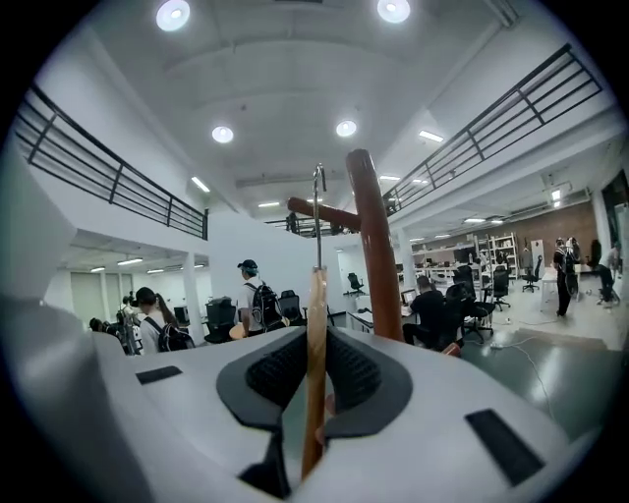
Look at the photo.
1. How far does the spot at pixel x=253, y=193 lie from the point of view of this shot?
Approximately 6877mm.
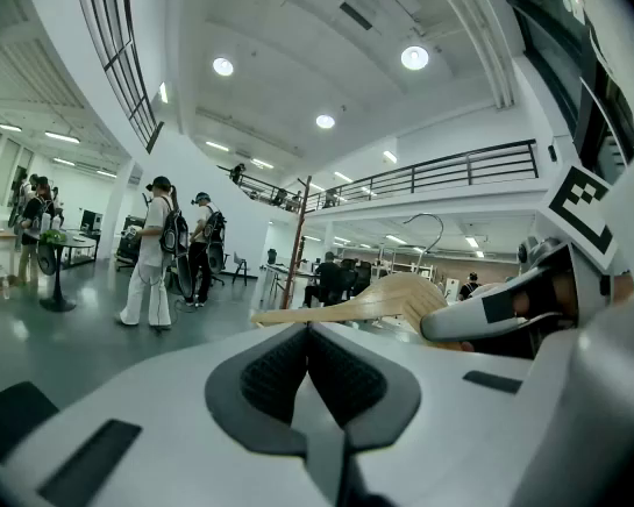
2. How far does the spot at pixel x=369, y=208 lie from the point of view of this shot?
Approximately 4732mm.
